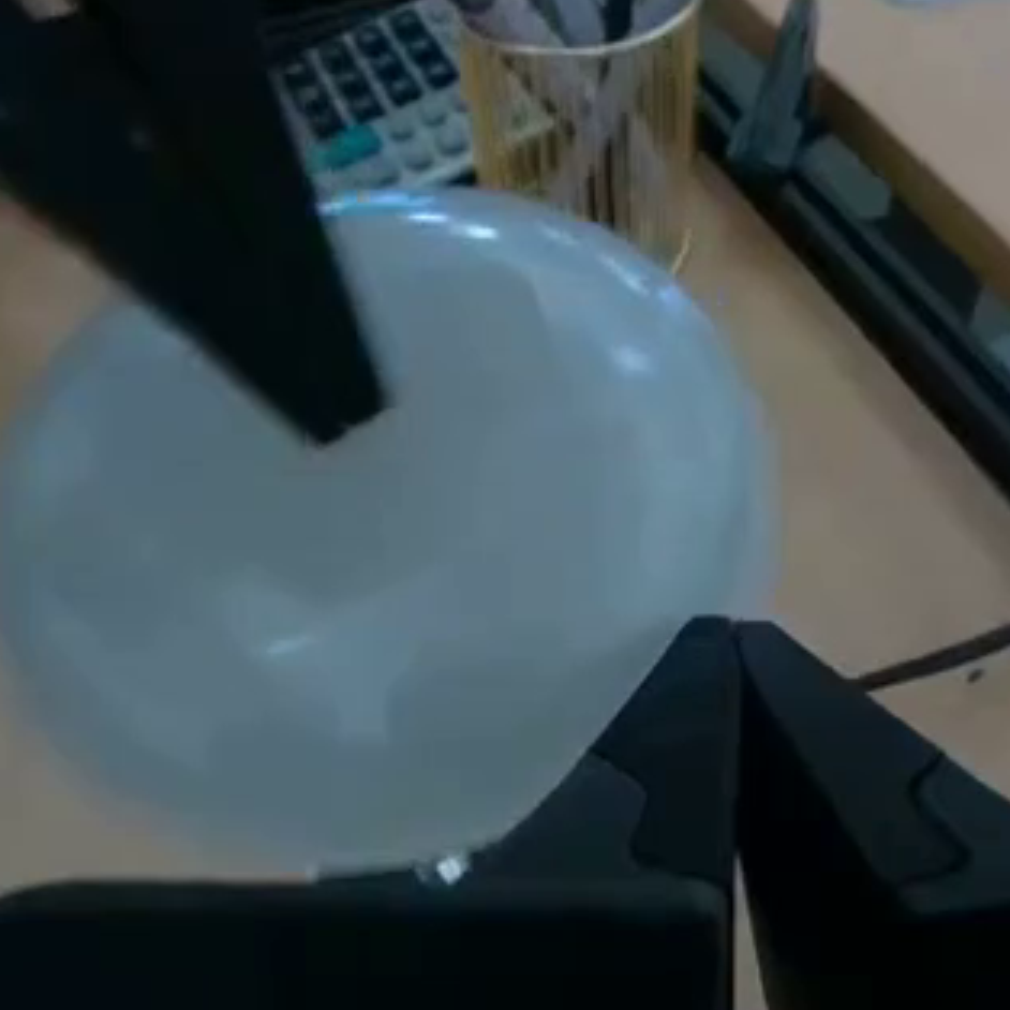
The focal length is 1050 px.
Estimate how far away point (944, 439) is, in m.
0.338
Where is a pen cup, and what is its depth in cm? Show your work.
Location: (583, 107)
Opposite edges: (464, 89), (692, 101)
Size in pixels = √((692 - 464)² + (101 - 89)²) = 228 px
Actual size ≈ 7.4 cm
Distance = focal length × actual size / size in pixels = 1050 × 7.4 / 228 = 34.1 cm
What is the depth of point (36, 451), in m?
0.141
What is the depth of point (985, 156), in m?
0.422
